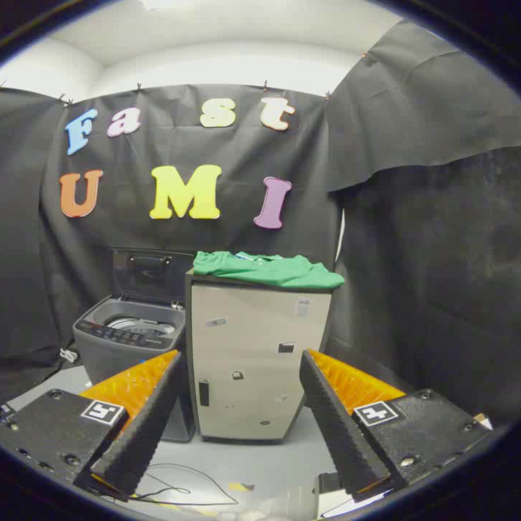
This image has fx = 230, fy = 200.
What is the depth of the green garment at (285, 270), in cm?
59.1
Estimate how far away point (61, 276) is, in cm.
107.7
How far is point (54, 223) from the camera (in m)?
0.989
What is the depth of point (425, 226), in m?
0.542
